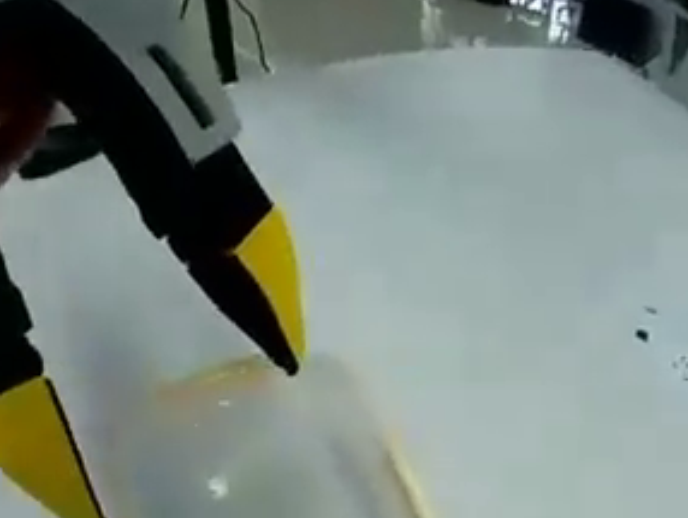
[request] pixel (155, 271) further from lens than pixel (426, 126)
Yes or no?
[reply] no
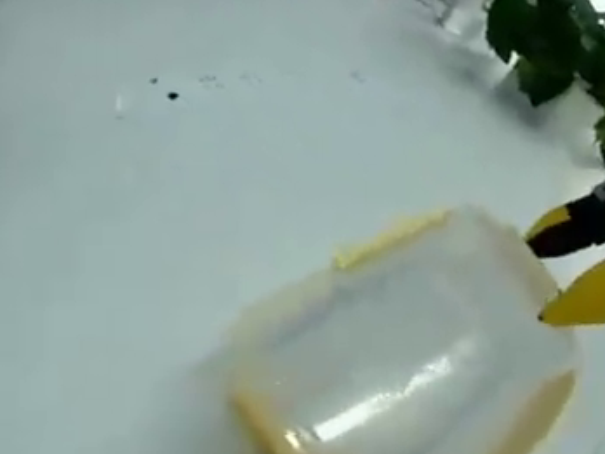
[request] pixel (174, 131) further from lens than pixel (132, 37)
Yes or no?
[reply] no
